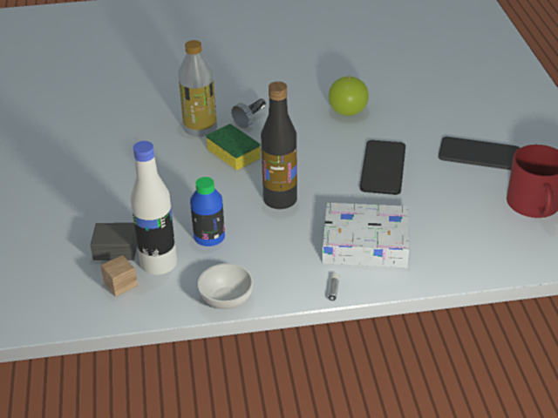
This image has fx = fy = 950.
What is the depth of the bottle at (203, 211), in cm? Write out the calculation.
Real size: about 5.2 cm
Endpoints: (191, 212), (223, 210)
Size in the image = sqrt((223 - 191)^2 + (212 - 210)^2) = 32 px
Depth = focal length * real size / size in the image = 950 * 5.2 / 32 = 154.4 cm
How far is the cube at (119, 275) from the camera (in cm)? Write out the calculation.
Real size: about 5.3 cm
Endpoints: (112, 260), (127, 291)
Size in the image = sqrt((127 - 112)^2 + (291 - 260)^2) = 34 px
Depth = focal length * real size / size in the image = 950 * 5.3 / 34 = 148.1 cm
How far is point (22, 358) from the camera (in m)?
1.419
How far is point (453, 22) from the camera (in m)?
2.134
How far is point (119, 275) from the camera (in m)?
1.461
